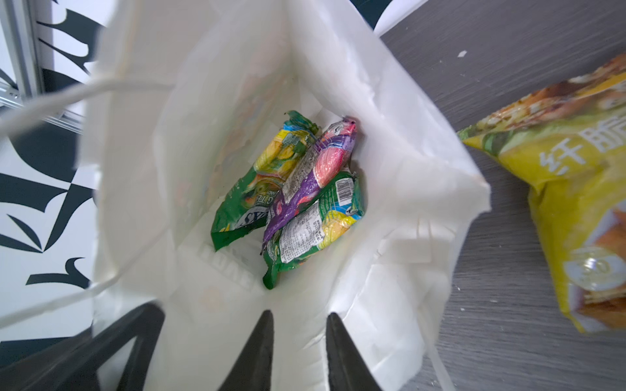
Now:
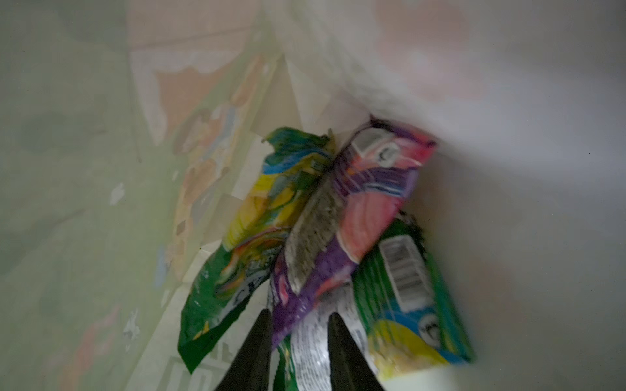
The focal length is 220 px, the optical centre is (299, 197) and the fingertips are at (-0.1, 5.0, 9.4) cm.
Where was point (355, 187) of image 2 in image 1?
[323, 146]
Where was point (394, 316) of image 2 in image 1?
[335, 208]
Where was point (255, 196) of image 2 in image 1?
[276, 140]
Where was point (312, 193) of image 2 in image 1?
[299, 156]
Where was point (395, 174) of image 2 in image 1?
[340, 137]
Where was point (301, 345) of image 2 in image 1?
[286, 238]
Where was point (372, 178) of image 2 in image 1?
[331, 141]
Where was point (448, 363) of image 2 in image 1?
[354, 220]
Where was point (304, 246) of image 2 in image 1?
[295, 180]
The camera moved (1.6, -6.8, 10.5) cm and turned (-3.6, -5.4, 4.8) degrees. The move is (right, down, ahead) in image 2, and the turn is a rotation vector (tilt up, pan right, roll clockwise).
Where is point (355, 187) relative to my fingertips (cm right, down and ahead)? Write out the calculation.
In image 1: (323, 146)
Lens distortion: small, but non-square pixels can throw off triangulation
Estimated depth ≈ 12.0 cm
Right of the camera = (x - centre x) * depth / focal length = (355 - 299) * 12.0 / 220 = 3.1 cm
Down from the camera = (y - centre y) * depth / focal length = (187 - 197) * 12.0 / 220 = -0.5 cm
From the fingertips = (right, down, depth) - fingertips = (3.1, -0.5, 12.0) - (-0.1, 5.0, 9.4) = (3.2, -5.5, 2.6) cm
Between the fingers? no
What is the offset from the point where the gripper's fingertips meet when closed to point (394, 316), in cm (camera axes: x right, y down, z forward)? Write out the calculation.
In image 1: (335, 208)
Lens distortion: small
Corrected for the turn = (335, 208) rotated by (3.6, 5.4, -4.8) degrees = (357, 190)
Shift in y = 190 - 316 = -126 px
Pixels from centre = 190 - 197 = -7 px
Depth = (focal length * move down - pixels from centre * move ahead) / shift = (220 * (-6.8) - (-7) * 10.5) / (-126) = (-1496 - (-73.5)) / (-126) = -1422.5 / (-126) = 11.3 cm
Right of the camera ≈ 4.9 cm
Down from the camera ≈ 5.7 cm
From the fingertips = (right, down, depth) - fingertips = (4.9, 5.7, 11.3) - (-0.1, 5.0, 9.4) = (5.0, 0.7, 1.9) cm
Between the fingers? no
